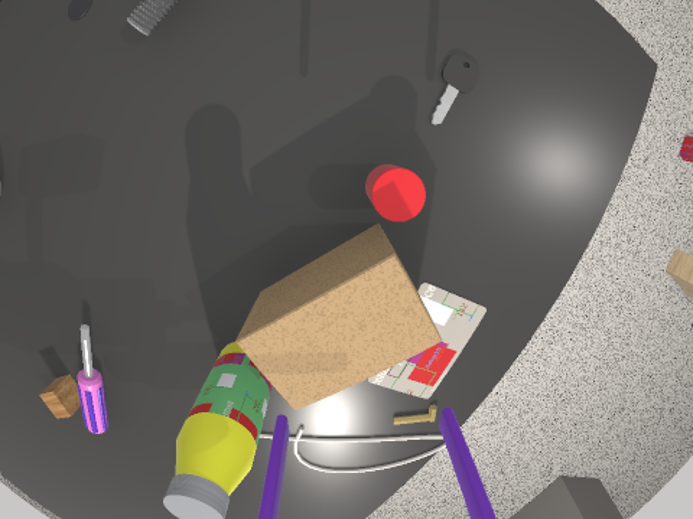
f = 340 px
Depth-wise, the card at <441, 358> exceeds the bottle at <218, 437> by 9.1 centimetres.
Depth-wise, the hex key at <417, 418> exceeds the box at <337, 322> by 9.5 centimetres.
Depth-wise, point <601, 359> exceeds point <13, 443> by 100.4 centimetres.
Depth-wise, the screwdriver at <91, 389> exceeds the cylinder at <396, 192> by 6.2 centimetres.
Depth-wise, point <650, 426> exceeds point <503, 182> by 134.8 centimetres.
The camera's distance to point <690, 189> comes out to 103.9 centimetres.
From where the picture was taken, point <347, 342> is about 15.8 centimetres away.
